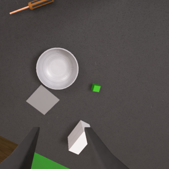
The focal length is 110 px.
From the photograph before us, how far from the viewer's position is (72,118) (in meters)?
0.48

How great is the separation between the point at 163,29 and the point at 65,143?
2.019 feet

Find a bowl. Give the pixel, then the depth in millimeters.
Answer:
(57, 68), 389 millimeters

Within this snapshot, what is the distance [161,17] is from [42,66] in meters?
0.44

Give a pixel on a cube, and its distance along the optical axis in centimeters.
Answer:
(96, 87), 42.5 centimeters

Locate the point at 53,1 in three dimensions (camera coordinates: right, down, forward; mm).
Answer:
(-100, -257, 315)

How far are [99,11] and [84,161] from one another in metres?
0.69

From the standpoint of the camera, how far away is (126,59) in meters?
0.44

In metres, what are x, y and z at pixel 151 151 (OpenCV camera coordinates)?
(0.338, 0.356, 0.641)

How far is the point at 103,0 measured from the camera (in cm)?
36.0

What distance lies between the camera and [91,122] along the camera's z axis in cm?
50.6

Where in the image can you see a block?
(77, 138)

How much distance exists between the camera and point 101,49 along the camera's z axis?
409 millimetres

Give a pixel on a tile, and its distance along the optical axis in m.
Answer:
[42, 99], 0.417 m

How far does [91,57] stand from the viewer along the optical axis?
410 mm

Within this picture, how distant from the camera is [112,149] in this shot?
58.7cm

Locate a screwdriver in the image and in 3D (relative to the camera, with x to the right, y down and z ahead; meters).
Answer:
[35, 4], at (-0.151, -0.243, 0.299)

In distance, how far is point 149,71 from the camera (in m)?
0.48
